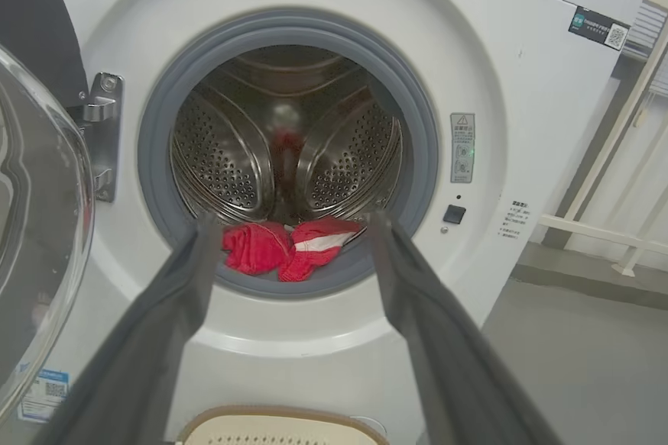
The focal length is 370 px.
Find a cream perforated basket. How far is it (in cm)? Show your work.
Position in the image: (227, 424)
Edges: (187, 425), (367, 425)
Apparent size = 367 − 187 = 180 px
True size ≈ 24.9 cm
Depth = focal length × true size ÷ apparent size = 370 × 24.9 ÷ 180 = 51.2 cm
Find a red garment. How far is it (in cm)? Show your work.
Position in the image: (257, 241)
Edges: (252, 223), (262, 273)
Apparent size = √((262 − 252)² + (273 − 223)²) = 51 px
True size ≈ 7.4 cm
Depth = focal length × true size ÷ apparent size = 370 × 7.4 ÷ 51 = 53.7 cm
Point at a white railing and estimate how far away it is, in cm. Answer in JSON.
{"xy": [641, 241], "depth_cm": 154.1}
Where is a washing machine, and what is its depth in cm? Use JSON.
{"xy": [210, 26], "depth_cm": 36.2}
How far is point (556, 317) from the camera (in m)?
1.24
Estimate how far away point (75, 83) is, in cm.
31.4
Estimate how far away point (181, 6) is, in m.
0.35
